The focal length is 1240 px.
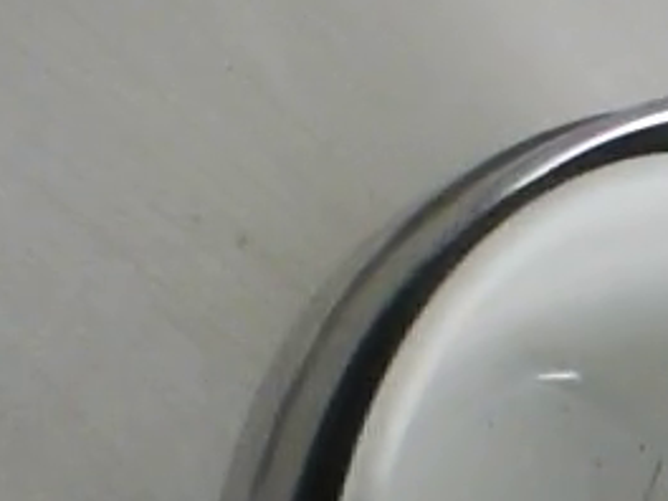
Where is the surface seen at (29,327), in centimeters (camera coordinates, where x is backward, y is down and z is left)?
(-20.2, 1.2, 4.8)

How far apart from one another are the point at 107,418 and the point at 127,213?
0.111ft

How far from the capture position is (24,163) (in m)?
0.20

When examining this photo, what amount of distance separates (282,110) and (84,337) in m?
0.05

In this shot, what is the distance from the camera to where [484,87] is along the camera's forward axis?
0.23 metres

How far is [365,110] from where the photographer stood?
0.22 m

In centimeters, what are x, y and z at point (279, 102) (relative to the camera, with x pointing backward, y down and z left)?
(-21.9, -2.6, 0.9)

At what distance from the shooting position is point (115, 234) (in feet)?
0.68

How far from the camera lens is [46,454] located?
0.660 feet

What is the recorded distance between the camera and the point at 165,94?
213 mm

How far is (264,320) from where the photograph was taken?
21.4cm

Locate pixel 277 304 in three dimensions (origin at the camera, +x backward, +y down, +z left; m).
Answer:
(-0.215, 0.009, 0.010)

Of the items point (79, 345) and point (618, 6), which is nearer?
point (79, 345)

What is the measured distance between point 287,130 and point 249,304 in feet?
0.10

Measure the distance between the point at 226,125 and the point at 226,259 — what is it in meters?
0.02

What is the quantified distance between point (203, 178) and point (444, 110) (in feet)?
0.15

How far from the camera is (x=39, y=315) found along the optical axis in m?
0.20

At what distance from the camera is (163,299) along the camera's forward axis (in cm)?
20.9

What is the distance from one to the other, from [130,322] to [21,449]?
2.6 cm
